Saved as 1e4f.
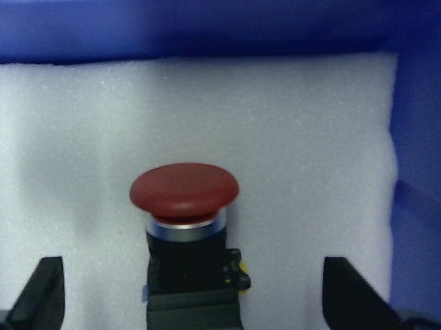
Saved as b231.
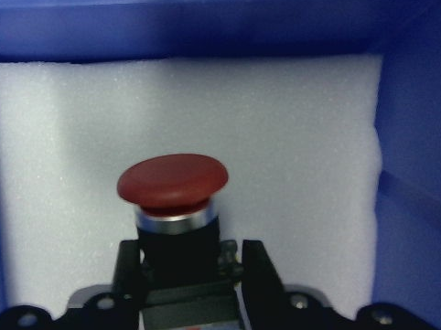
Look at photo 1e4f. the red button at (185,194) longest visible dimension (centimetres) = 3.7
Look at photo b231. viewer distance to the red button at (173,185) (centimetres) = 14.8
